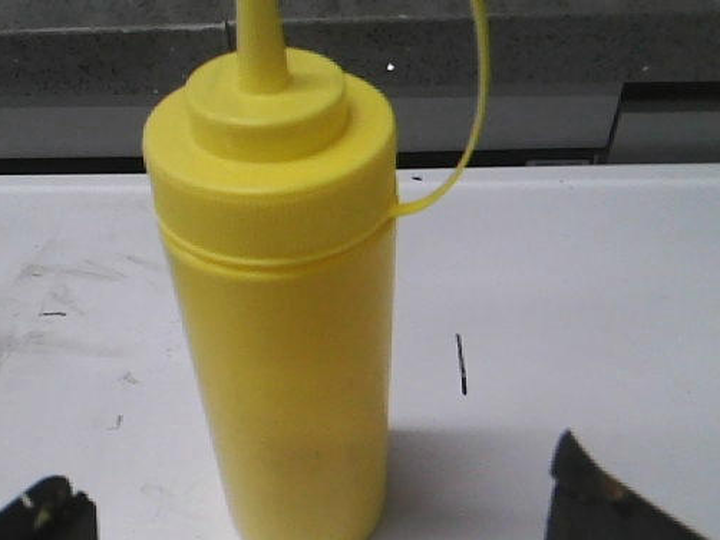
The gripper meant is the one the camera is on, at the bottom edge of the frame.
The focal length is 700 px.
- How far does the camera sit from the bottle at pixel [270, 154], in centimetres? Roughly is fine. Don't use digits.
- Fifteen centimetres
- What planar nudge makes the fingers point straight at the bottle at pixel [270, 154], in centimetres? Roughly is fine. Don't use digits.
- One centimetre left, five centimetres up
